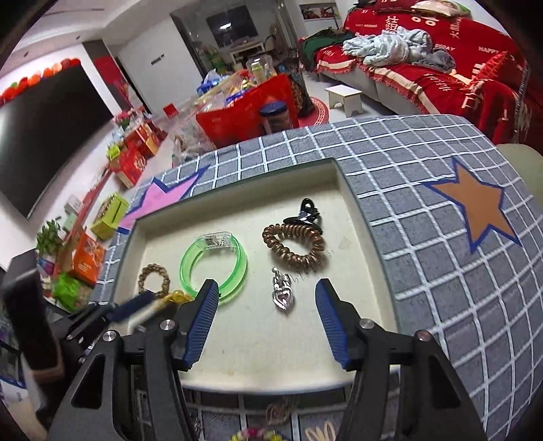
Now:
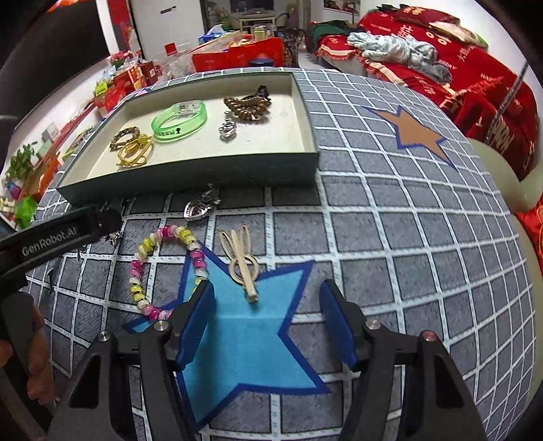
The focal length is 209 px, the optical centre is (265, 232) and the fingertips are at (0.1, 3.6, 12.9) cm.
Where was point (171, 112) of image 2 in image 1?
[198, 248]
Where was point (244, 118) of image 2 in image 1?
[298, 266]
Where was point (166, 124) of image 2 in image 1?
[197, 267]
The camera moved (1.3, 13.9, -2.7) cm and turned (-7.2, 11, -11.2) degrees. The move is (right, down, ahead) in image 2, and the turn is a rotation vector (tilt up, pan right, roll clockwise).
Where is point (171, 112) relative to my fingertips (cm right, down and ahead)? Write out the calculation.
In image 1: (198, 248)
Lens distortion: too large to triangulate
Estimated depth ≈ 23.6 cm
Right of the camera ≈ -13.1 cm
Down from the camera ≈ -16.7 cm
From the fingertips = (right, down, depth) − fingertips = (-13.1, -16.7, 23.6) − (0.1, 3.6, 12.9) = (-13.2, -20.3, 10.7) cm
Between the fingers? no
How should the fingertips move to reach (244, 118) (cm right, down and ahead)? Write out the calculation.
In image 1: (298, 266)
Lens distortion: too large to triangulate
Estimated depth ≈ 21.8 cm
Right of the camera ≈ -2.5 cm
Down from the camera ≈ -13.2 cm
From the fingertips = (right, down, depth) − fingertips = (-2.5, -13.2, 21.8) − (0.1, 3.6, 12.9) = (-2.6, -16.8, 8.9) cm
Between the fingers? no
